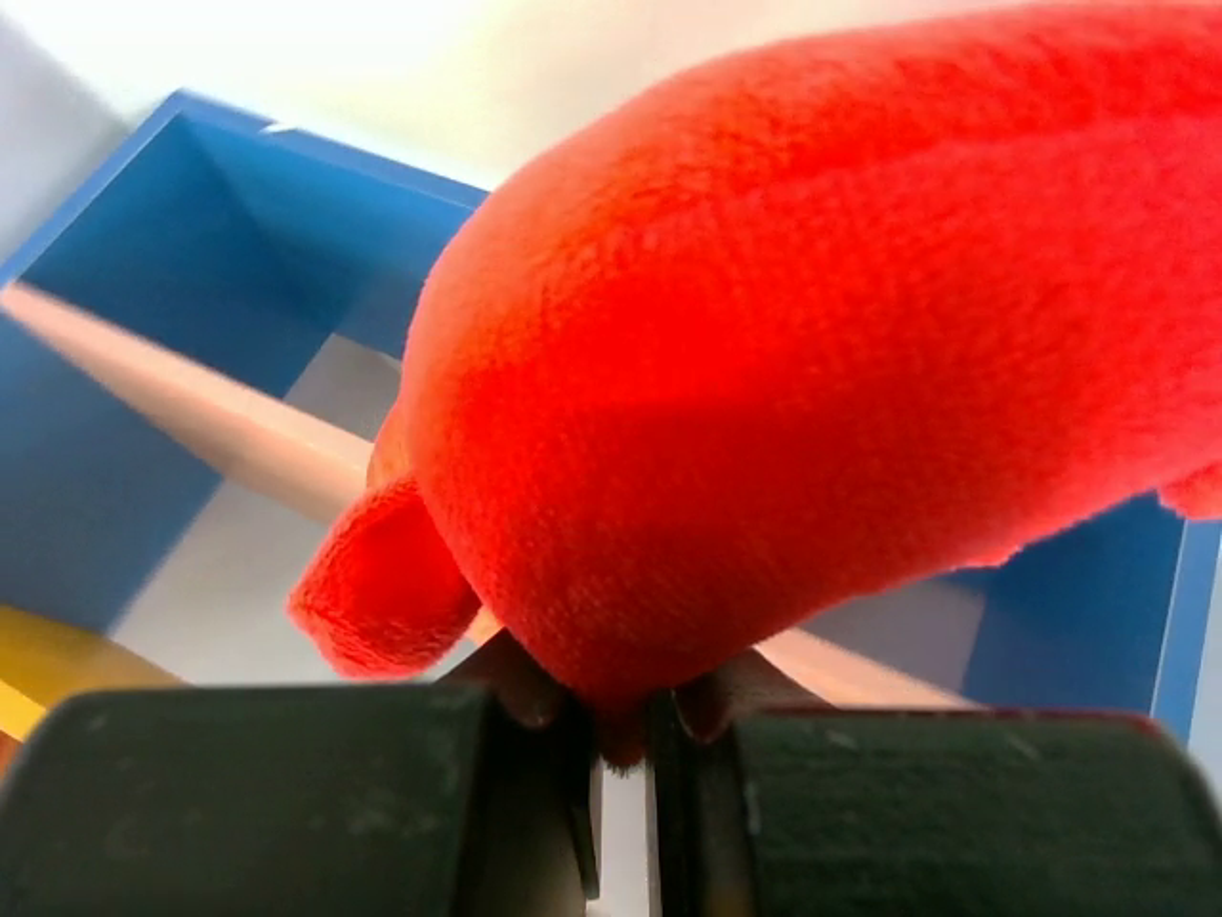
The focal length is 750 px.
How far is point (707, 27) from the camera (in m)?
0.224
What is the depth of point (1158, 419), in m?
0.062
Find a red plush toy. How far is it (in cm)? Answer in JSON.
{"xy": [854, 314], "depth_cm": 6.0}
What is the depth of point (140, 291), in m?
0.399
